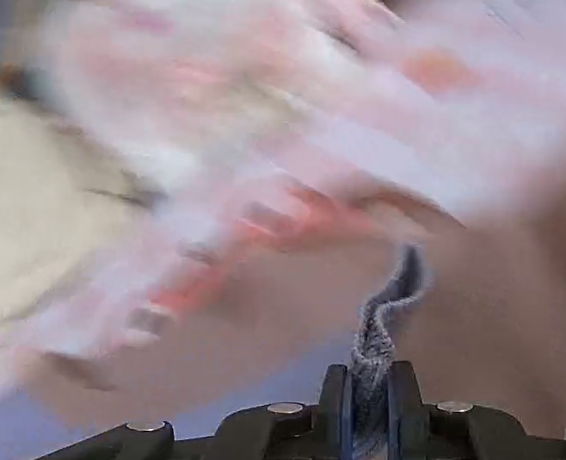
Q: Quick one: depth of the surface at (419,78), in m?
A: 0.415
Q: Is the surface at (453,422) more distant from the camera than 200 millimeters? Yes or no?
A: No
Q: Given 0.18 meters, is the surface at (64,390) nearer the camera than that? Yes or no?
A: No
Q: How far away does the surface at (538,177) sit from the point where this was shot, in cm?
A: 29.8
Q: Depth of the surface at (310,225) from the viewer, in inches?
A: 13.7
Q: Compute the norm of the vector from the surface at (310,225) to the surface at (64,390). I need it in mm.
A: 161
